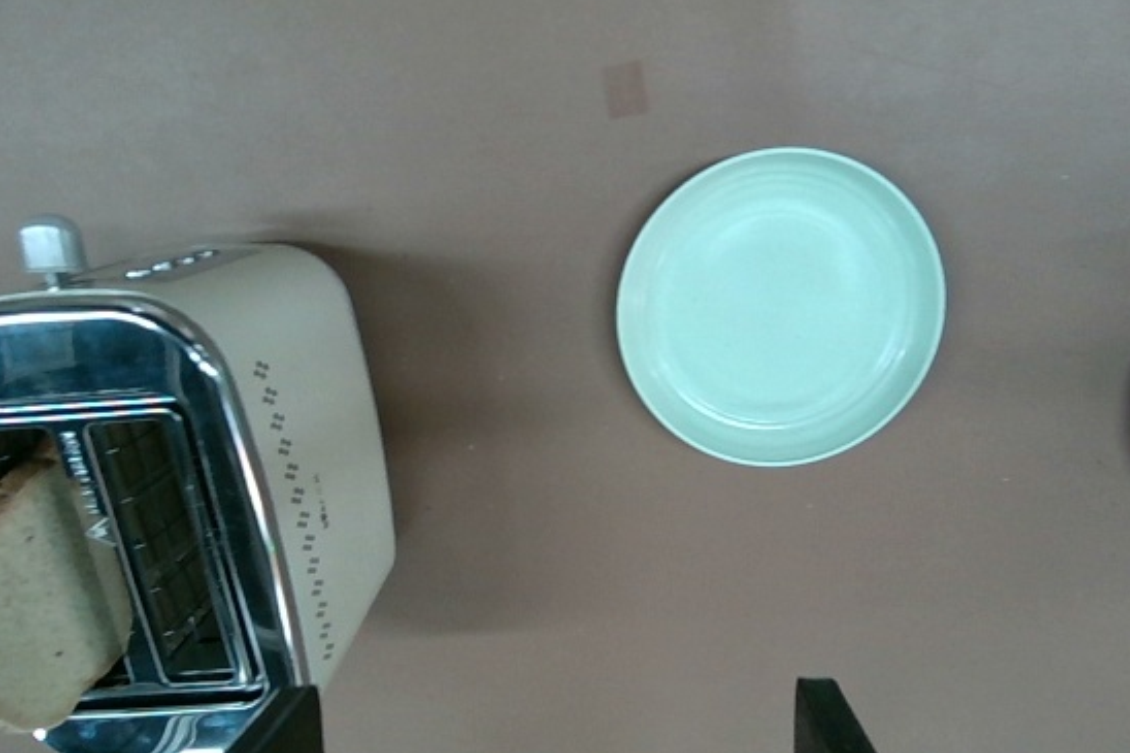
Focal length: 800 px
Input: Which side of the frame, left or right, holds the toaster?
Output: Left
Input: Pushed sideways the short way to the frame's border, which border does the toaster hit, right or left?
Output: Left
